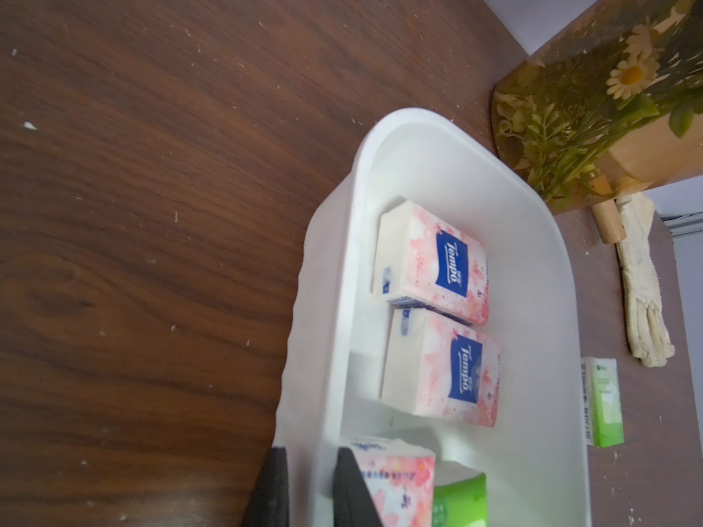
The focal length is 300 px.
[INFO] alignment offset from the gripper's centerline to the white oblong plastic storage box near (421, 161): Right: 54 mm; up: 73 mm.
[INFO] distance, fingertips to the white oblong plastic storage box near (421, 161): 137 mm.
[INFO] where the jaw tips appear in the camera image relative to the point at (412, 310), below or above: Below.
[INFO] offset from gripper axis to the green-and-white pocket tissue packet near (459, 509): Right: 72 mm; down: 73 mm.
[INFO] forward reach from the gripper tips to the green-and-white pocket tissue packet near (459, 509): 23 mm.
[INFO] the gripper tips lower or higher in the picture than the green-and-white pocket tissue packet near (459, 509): Higher.
